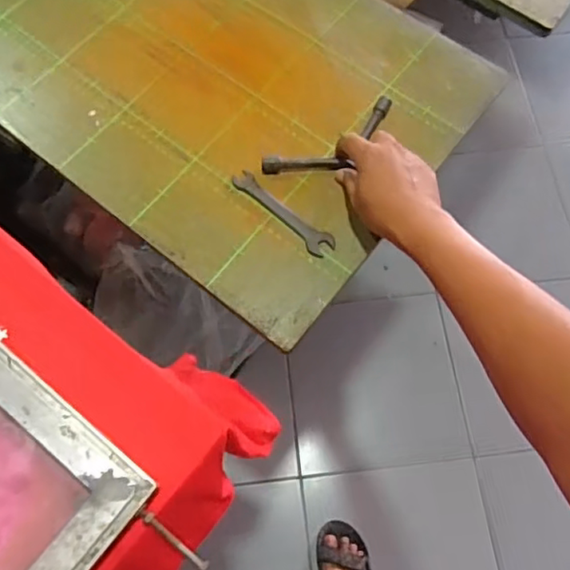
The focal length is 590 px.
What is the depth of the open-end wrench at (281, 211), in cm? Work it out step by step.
Edges: (243, 172), (332, 250)
Real size across the line of sight ≈ 11.7 cm
Size in the image = √((332 − 243)² + (250 − 172)²) = 118 px
Depth = focal length × real size / size in the image = 590 × 11.7 / 118 = 58.5 cm
